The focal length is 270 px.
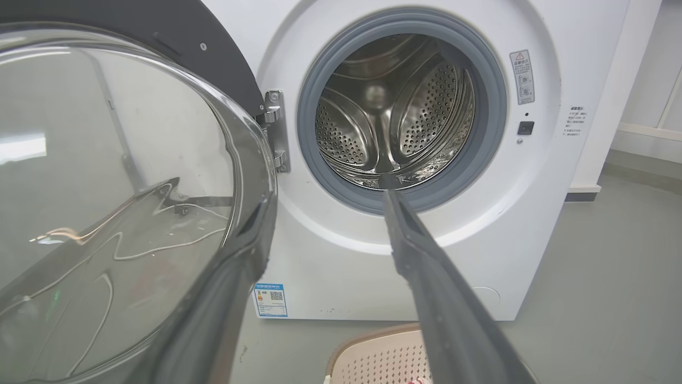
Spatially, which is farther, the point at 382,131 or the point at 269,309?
the point at 382,131

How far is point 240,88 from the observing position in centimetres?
34.0

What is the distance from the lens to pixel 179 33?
257 mm

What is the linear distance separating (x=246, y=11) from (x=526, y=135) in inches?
18.92

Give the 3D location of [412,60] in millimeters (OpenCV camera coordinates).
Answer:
(186, -344, 700)

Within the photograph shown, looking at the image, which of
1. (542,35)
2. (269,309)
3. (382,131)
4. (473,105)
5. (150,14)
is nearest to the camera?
(150,14)

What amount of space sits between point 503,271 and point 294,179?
46.8cm

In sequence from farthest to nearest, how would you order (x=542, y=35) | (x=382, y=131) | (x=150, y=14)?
(x=382, y=131) → (x=542, y=35) → (x=150, y=14)

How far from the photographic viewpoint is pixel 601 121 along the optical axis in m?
0.994

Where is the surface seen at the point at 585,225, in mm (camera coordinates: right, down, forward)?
(912, 124, 1003)

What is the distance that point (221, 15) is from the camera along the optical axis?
36.9 cm

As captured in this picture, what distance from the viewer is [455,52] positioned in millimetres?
416

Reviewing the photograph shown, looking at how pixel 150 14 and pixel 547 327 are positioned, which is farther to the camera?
pixel 547 327

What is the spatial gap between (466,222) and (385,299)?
247 millimetres

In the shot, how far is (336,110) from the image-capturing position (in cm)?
80.9

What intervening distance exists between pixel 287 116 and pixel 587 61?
1.513ft

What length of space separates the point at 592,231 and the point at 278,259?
3.673ft

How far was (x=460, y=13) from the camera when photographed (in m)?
0.375

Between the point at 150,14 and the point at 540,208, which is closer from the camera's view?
the point at 150,14

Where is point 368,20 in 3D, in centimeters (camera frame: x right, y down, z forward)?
(4.1, -25.3, 38.9)

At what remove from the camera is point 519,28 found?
378 mm

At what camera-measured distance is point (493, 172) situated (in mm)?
488

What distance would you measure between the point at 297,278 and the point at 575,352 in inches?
25.26
